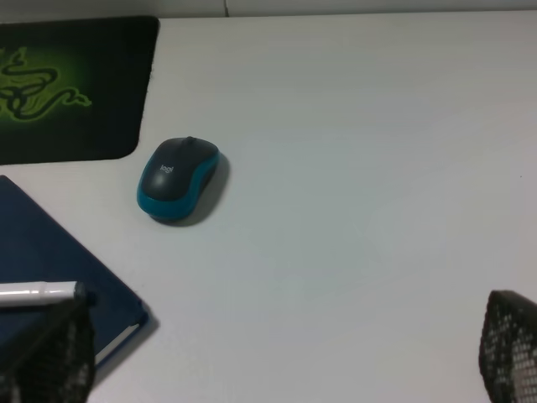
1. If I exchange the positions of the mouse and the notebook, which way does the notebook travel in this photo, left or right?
right
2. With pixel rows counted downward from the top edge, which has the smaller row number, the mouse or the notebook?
the mouse
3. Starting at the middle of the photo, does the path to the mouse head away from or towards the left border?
towards
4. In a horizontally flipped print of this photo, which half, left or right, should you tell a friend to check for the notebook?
right
